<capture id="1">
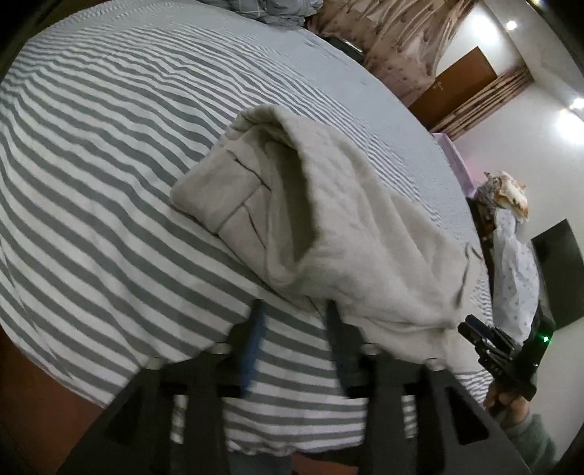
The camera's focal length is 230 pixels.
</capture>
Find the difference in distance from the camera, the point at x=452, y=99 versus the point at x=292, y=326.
2087 millimetres.

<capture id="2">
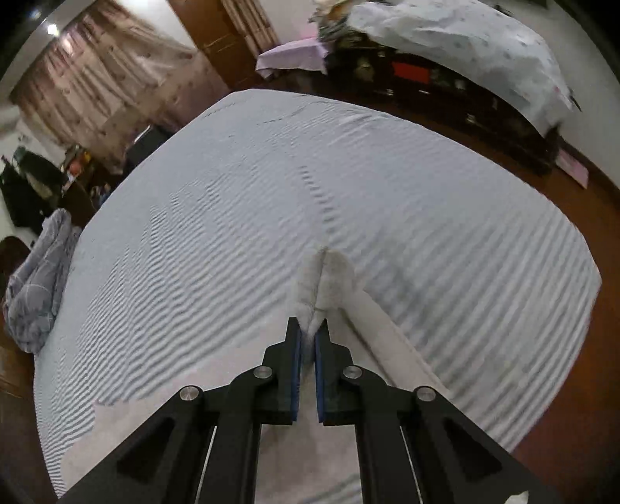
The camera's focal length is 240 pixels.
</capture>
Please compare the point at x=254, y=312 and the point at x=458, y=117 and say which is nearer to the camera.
The point at x=254, y=312, I think.

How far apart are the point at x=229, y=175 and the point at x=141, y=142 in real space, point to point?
Best guess: 2776 millimetres.

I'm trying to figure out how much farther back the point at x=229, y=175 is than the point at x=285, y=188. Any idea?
Something like 95 millimetres.

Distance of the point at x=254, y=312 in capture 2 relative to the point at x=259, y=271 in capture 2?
My estimate is 56 millimetres.

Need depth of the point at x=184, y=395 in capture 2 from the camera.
About 61 millimetres from the camera.

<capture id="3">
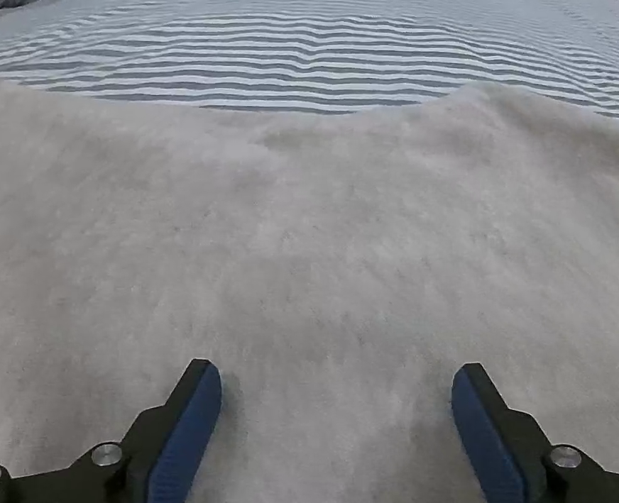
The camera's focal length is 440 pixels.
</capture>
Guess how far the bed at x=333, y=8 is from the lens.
Looks like 397 millimetres.

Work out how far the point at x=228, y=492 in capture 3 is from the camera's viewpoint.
About 95 millimetres from the camera.

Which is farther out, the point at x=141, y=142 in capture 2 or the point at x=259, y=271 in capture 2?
That's the point at x=141, y=142 in capture 2.

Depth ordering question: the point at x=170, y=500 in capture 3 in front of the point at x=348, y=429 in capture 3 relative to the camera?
yes

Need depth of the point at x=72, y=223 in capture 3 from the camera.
I'd estimate 159 millimetres.

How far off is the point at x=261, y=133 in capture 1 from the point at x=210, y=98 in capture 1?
My estimate is 129 millimetres.

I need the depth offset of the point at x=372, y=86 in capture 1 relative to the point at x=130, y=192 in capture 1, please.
The point at x=372, y=86 in capture 1 is 613 millimetres farther back.

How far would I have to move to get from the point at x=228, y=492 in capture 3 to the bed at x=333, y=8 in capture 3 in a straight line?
About 434 millimetres, straight-line.

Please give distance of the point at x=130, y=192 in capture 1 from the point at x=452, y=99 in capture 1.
They're about 4059 millimetres apart.

